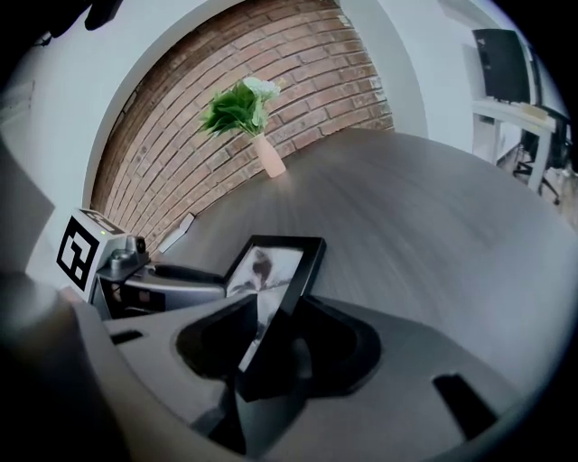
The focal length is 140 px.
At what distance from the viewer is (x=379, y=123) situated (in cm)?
42.6

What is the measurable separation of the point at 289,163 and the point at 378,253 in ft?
1.353

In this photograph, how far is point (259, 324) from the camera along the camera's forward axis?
0.350 feet

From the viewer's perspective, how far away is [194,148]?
47.3cm

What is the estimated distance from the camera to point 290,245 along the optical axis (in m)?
0.140

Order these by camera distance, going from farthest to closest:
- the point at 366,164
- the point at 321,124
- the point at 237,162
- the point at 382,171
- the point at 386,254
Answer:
1. the point at 237,162
2. the point at 321,124
3. the point at 366,164
4. the point at 382,171
5. the point at 386,254

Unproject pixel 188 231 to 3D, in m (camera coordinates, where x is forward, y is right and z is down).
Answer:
(0.540, -0.421, 0.003)

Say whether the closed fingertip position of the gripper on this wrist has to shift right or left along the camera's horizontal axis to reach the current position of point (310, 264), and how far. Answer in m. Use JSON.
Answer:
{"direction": "right", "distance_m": 0.033}

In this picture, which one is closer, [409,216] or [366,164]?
[409,216]

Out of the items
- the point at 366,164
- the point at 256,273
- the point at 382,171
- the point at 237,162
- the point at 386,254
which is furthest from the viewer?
the point at 237,162

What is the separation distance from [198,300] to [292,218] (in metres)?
0.162

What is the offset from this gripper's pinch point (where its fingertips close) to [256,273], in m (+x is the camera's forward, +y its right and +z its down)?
(0.032, -0.021, -0.008)

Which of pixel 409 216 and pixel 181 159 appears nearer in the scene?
pixel 409 216

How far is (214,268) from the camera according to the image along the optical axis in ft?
0.730

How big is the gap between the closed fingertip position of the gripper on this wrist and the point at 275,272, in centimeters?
2.6

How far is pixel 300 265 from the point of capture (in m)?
0.126

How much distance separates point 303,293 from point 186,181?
723 mm

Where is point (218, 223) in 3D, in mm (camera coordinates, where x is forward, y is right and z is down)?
(378, -189, -22)

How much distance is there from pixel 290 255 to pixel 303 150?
47.7cm

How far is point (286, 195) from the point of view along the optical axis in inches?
10.74

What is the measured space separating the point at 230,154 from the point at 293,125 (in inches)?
10.98

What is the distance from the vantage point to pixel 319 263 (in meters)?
0.128

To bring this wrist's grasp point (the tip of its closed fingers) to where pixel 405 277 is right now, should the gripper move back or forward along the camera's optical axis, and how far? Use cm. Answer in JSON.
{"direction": "back", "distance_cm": 2.5}

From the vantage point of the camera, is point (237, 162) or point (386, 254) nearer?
point (386, 254)

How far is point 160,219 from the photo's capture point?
2.228 feet

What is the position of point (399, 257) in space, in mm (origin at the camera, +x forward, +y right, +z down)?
(94, 99, 23)

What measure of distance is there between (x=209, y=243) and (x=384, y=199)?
353 mm
